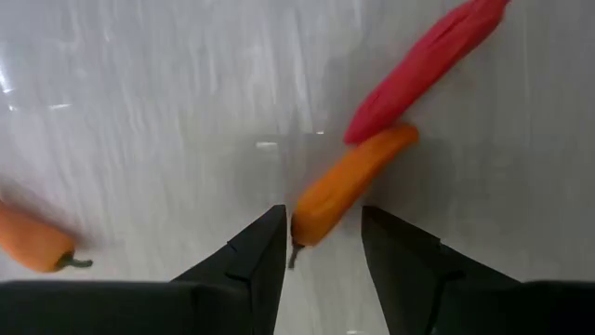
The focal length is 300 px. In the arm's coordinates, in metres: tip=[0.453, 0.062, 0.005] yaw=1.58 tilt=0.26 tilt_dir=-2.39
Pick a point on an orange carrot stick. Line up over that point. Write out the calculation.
Orange carrot stick: at (346, 182)
Where the gripper would land: (327, 222)
Error right in the picture ≈ 0.007 m
Error up in the picture ≈ 0.018 m
Picture right, in the arm's axes = (cos(yaw), sin(yaw)) = (cos(1.58), sin(1.58)) = (-0.009, 1.000)
Picture up, in the arm's axes = (-sin(yaw), cos(yaw)) = (-1.000, -0.009)
Move = error right × picture right + error up × picture up = 0.007 × (-0.009, 1.000) + 0.018 × (-1.000, -0.009) = (-0.018, 0.007) m
New position = tip + move = (0.453, 0.062) + (-0.018, 0.007) = (0.435, 0.069) m
Length of the move = √((-0.018)² + 0.007²) = 0.019 m
Lined up before the move (within 0.02 m)? 0.019 < 0.02, so yes
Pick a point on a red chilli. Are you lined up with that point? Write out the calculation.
Red chilli: at (423, 68)
Where the gripper would land: (327, 222)
Error right in the picture ≈ 0.027 m
Error up in the picture ≈ 0.051 m
Picture right, in the arm's axes = (cos(yaw), sin(yaw)) = (cos(1.58), sin(1.58)) = (-0.009, 1.000)
Picture up, in the arm's axes = (-sin(yaw), cos(yaw)) = (-1.000, -0.009)
Move = error right × picture right + error up × picture up = 0.027 × (-0.009, 1.000) + 0.051 × (-1.000, -0.009) = (-0.051, 0.027) m
New position = tip + move = (0.453, 0.062) + (-0.051, 0.027) = (0.402, 0.089) m
Length of the move = √((-0.051)² + 0.027²) = 0.058 m
Lined up (within 0.02 m)? 0.058 ≥ 0.02, so no
